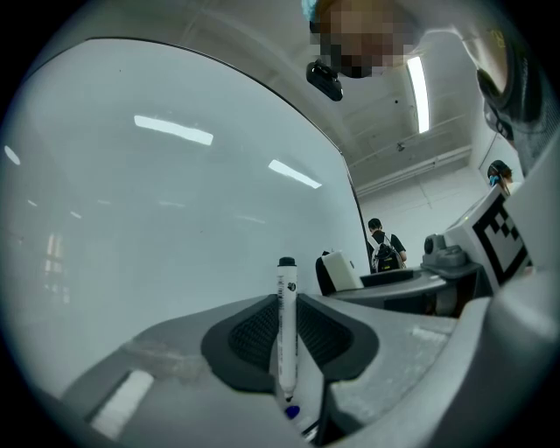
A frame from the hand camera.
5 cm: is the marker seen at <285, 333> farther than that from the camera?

yes

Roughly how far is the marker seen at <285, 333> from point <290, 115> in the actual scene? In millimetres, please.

488 mm

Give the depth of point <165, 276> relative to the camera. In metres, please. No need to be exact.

0.09 m

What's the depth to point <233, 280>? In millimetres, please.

127 mm

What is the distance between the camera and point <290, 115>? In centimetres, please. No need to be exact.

33 cm

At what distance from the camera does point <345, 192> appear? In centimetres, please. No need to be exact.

43 cm

